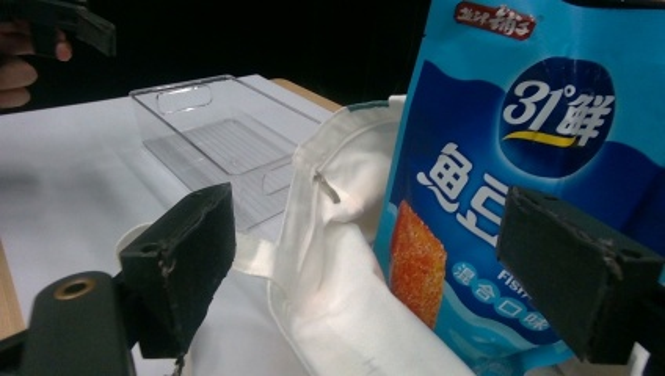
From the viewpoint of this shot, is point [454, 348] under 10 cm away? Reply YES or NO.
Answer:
NO.
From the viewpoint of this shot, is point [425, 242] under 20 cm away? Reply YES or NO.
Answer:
NO.
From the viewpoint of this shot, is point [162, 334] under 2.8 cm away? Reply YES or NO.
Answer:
NO.
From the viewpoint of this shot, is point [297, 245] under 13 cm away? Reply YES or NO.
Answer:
NO.
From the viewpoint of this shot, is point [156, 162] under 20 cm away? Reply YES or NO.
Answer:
NO.
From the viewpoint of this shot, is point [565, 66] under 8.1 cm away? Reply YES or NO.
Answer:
NO.
